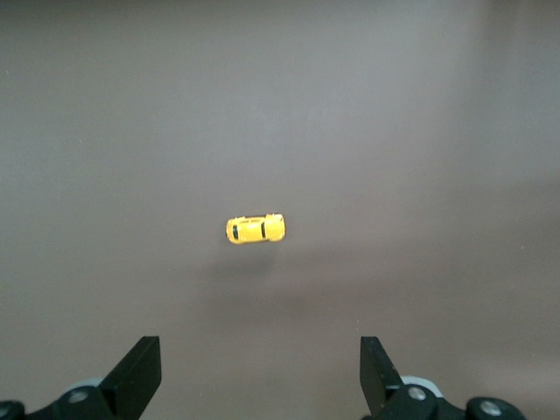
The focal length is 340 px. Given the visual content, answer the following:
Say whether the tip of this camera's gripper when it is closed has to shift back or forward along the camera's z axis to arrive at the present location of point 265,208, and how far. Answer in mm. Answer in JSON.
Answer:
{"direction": "forward", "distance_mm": 462}

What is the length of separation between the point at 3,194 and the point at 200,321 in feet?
1.429

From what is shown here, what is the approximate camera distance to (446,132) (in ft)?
1.985

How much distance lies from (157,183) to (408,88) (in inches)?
18.93

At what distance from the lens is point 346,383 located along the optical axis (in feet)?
2.185

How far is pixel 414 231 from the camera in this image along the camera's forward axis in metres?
0.628

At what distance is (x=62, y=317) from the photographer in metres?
0.654

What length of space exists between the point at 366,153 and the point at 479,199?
0.749ft

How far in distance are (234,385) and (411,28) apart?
740mm

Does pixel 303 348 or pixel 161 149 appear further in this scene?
pixel 303 348

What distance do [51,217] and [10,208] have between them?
7.6cm

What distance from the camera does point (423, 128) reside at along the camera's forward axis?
1.984ft

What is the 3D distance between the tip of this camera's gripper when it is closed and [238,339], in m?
0.530

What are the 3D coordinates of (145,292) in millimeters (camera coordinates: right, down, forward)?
(-262, 151, 647)

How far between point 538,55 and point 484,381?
0.613 meters

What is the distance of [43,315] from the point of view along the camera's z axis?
0.654 metres

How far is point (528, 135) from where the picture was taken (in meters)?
0.604

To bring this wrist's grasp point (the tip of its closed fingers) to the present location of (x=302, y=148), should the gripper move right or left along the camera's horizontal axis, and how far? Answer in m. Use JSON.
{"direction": "right", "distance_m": 0.046}

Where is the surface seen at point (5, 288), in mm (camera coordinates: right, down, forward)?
(-533, 143, 647)

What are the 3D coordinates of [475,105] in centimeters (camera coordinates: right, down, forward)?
(34.3, -19.3, 59.9)

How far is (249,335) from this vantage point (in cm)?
65.6

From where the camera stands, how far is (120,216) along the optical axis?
0.629 metres

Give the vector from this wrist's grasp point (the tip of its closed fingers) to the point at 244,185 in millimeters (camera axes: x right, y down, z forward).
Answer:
(-59, -113, 457)

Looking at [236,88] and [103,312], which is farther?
[103,312]
